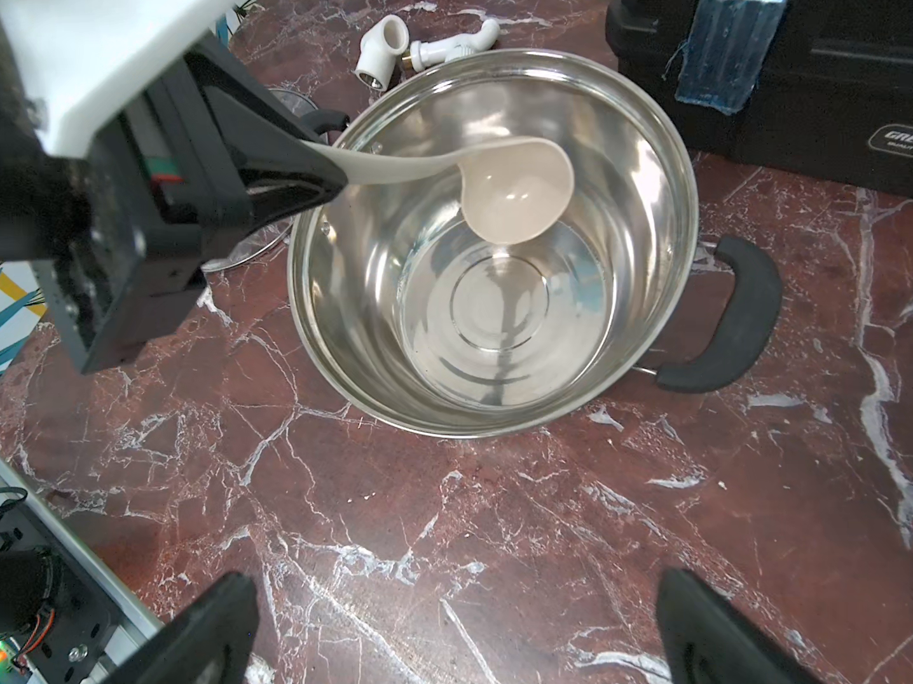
sideways and up-down TCP shift to the black handle near (751, 312)	right: 143 mm, up: 10 mm
the steel pot near (463, 335) approach depth from fingertips	278 mm
the steel pot near (463, 335) L-R distance from jaws	right: 9 mm
sideways alignment to the spoon near (519, 180)	right: 50 mm
end effector advance needed to reach the spoon near (519, 180)	288 mm
Aim at the spoon near (519, 180) image vertical direction	up
